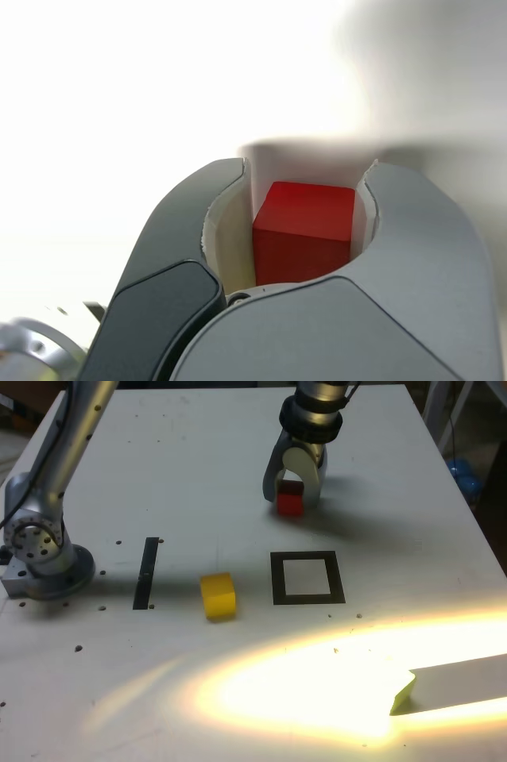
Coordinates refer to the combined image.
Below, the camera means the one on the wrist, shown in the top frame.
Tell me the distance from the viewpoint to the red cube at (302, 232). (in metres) 0.118 m.
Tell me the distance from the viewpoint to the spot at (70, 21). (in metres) 0.146 m.
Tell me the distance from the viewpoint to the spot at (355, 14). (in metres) 0.114 m.
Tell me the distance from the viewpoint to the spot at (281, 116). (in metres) 0.142 m.
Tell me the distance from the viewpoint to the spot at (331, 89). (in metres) 0.130 m.
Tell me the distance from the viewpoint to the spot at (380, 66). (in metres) 0.121 m.
